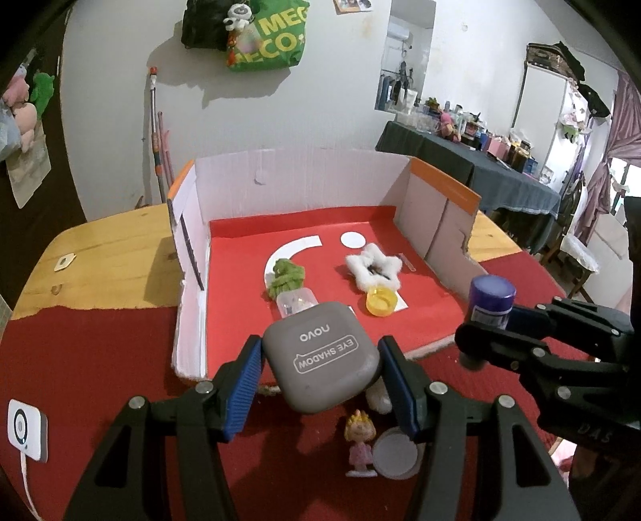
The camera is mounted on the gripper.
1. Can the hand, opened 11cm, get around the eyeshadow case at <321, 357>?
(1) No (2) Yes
(2)
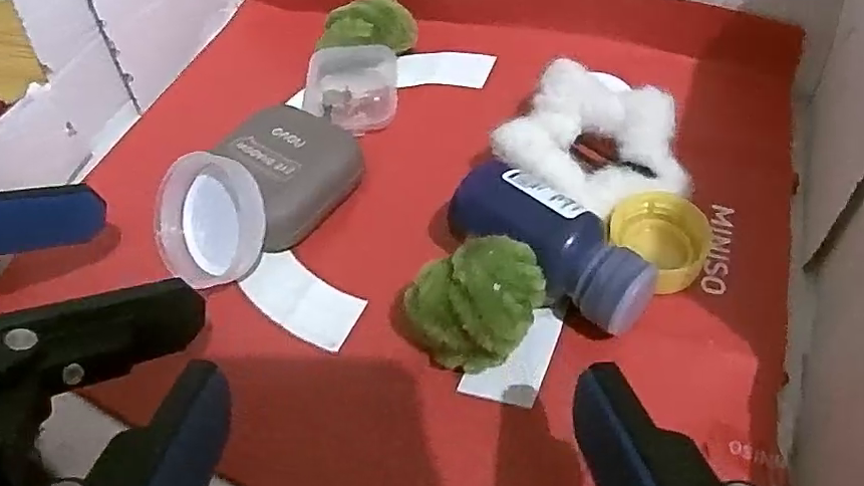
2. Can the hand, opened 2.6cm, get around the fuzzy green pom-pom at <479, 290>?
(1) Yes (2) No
(2)
